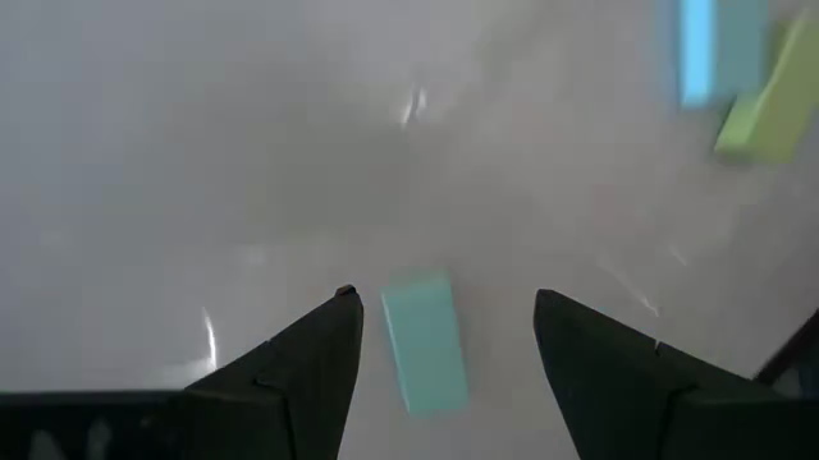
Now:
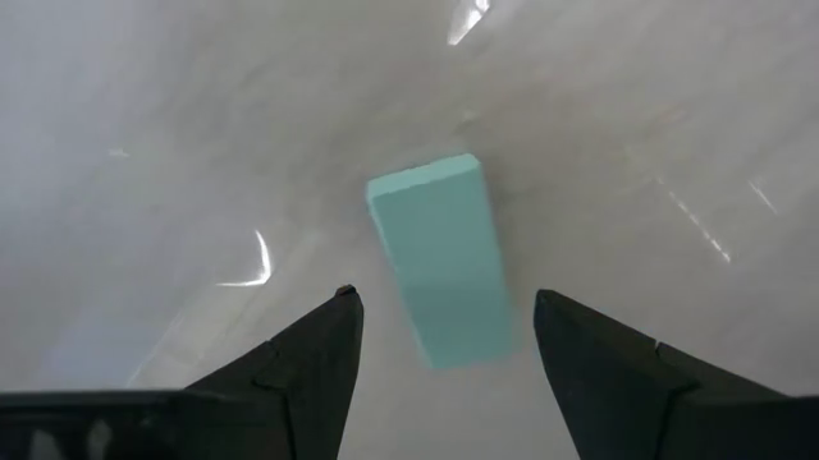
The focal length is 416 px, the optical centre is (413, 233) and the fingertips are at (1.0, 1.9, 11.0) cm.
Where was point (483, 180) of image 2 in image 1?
[450, 290]
